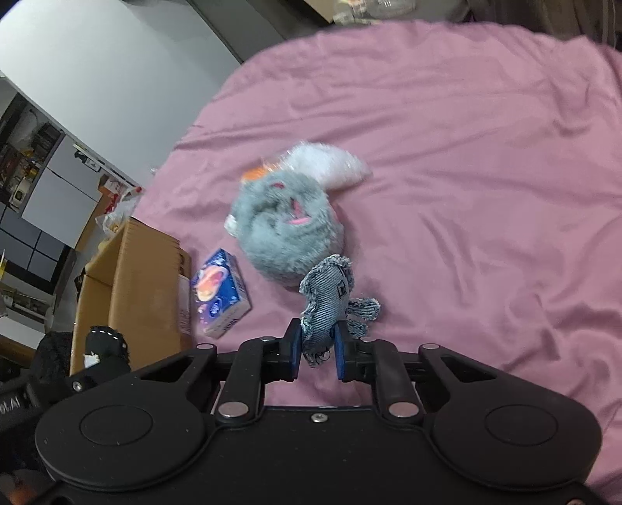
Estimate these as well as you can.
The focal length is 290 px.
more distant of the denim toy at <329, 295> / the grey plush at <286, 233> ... The grey plush
